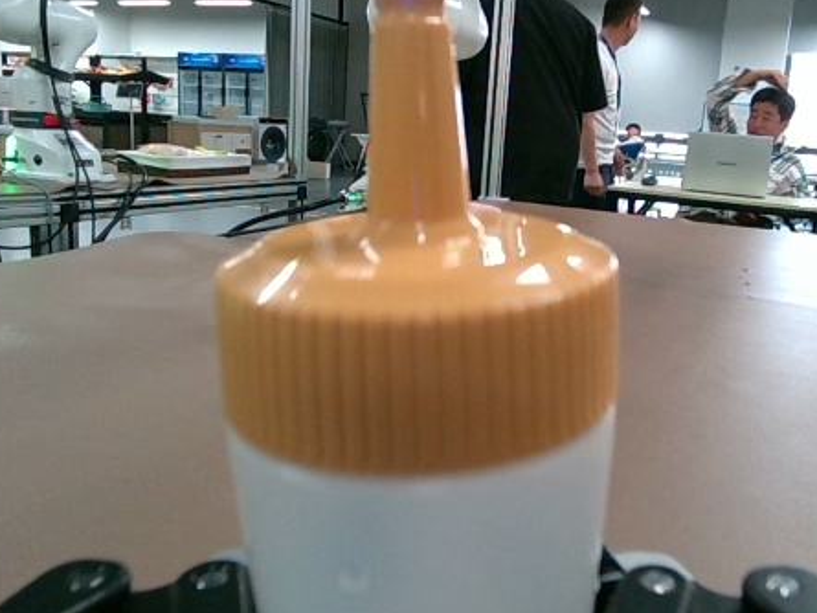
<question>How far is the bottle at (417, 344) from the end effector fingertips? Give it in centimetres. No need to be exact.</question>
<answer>10 centimetres.</answer>
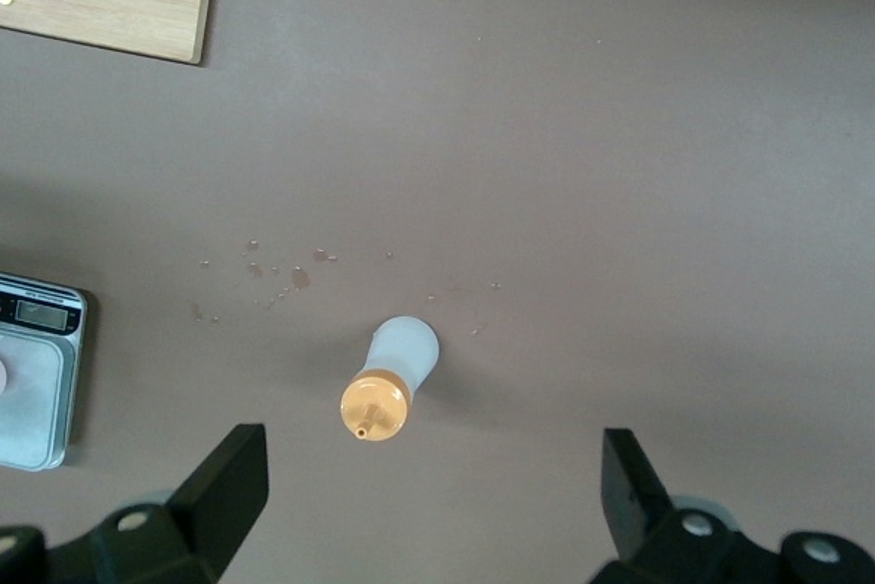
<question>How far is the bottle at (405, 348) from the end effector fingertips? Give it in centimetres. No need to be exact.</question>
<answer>38 centimetres.</answer>
